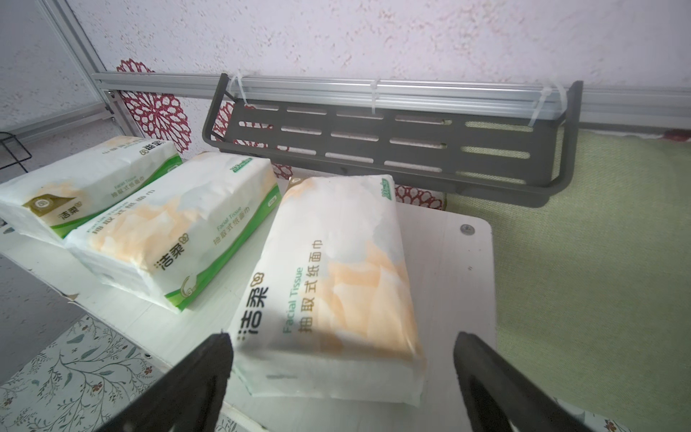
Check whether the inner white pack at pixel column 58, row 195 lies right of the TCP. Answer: No
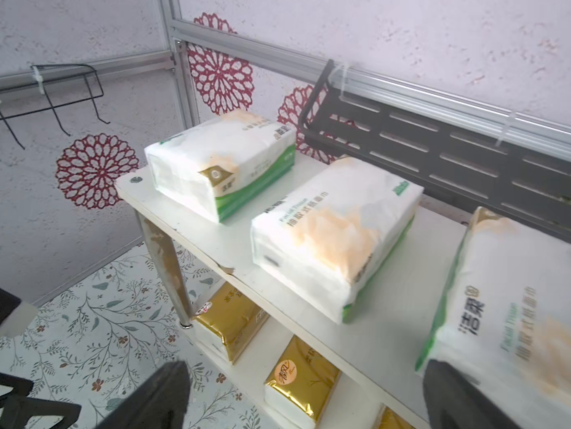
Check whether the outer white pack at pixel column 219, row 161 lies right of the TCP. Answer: No
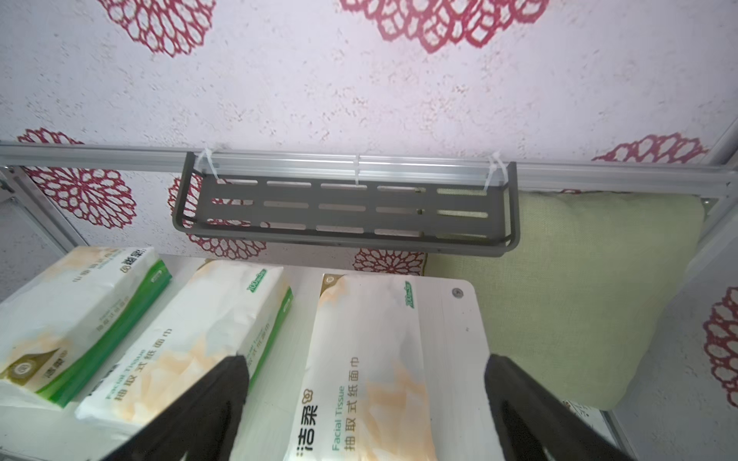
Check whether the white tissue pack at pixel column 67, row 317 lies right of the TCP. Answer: No
